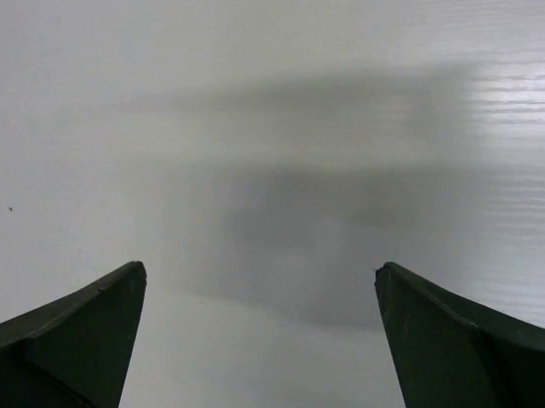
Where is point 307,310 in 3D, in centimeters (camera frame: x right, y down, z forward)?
(2.1, 6.3, 22.8)

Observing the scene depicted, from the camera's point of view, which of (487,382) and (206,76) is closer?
(487,382)

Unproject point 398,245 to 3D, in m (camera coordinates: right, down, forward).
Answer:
(0.065, 0.021, 0.200)

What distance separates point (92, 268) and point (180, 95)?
151 mm

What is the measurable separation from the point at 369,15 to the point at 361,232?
10.5 centimetres

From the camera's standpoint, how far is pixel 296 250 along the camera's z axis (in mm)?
222

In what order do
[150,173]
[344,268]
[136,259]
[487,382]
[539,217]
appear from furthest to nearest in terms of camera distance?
[136,259]
[150,173]
[344,268]
[539,217]
[487,382]

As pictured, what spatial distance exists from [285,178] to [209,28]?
0.092 metres

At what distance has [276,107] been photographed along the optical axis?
0.686 ft

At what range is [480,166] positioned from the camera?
0.175 meters

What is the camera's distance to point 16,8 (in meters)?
0.263

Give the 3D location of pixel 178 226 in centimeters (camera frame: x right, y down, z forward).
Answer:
(-6.0, 1.4, 25.0)

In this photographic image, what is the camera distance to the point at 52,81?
26.5 centimetres

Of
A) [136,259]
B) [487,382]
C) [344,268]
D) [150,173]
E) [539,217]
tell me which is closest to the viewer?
[487,382]

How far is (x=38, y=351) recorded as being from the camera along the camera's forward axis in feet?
0.253

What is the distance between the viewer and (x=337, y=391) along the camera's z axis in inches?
9.14

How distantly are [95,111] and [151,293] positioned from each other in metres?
0.129

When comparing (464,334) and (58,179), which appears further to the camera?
(58,179)

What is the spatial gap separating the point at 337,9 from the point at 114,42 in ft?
0.454

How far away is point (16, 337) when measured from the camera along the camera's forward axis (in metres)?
0.077

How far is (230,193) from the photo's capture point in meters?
0.231

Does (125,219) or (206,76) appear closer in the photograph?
(206,76)

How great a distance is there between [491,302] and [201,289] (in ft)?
0.548
